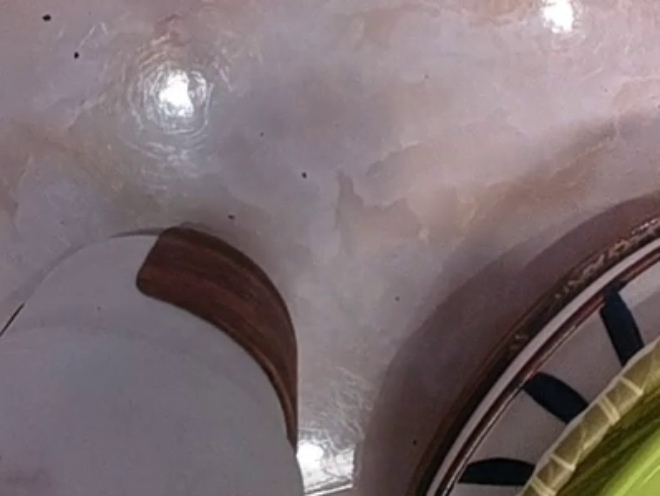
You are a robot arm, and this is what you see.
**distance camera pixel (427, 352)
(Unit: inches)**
Pixel (427, 352) sits about 6.0 in away.

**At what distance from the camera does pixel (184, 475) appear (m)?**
The depth is 0.068 m.

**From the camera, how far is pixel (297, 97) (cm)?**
Pixel (297, 97) sits about 13.6 cm away.

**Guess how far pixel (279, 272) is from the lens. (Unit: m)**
It's 0.143 m away.

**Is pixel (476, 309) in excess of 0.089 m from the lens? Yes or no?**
yes

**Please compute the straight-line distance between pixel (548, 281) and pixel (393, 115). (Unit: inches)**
The distance is about 2.4 in.

